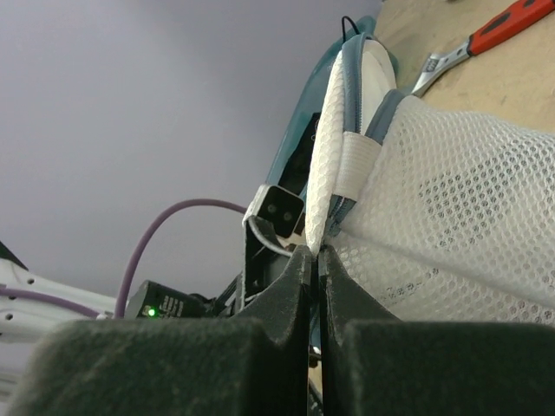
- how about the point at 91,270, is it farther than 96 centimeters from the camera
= no
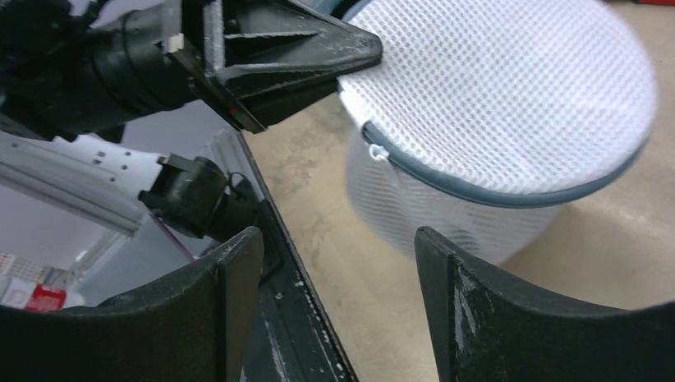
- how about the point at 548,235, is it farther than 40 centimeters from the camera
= no
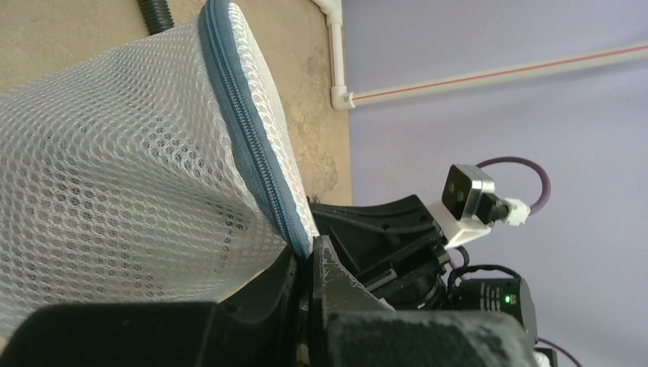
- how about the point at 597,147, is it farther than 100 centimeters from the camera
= no
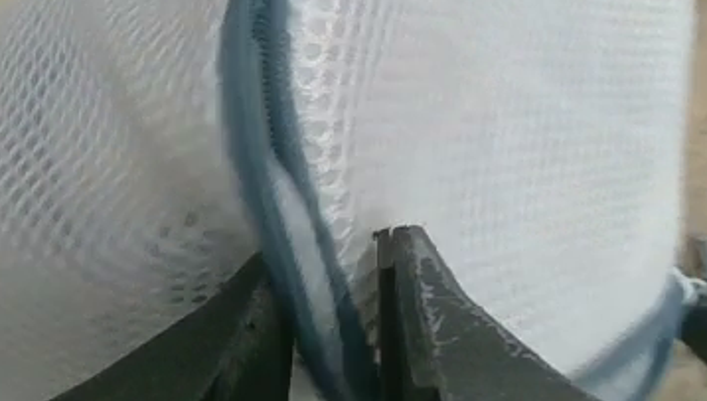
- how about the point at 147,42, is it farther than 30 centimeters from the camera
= no
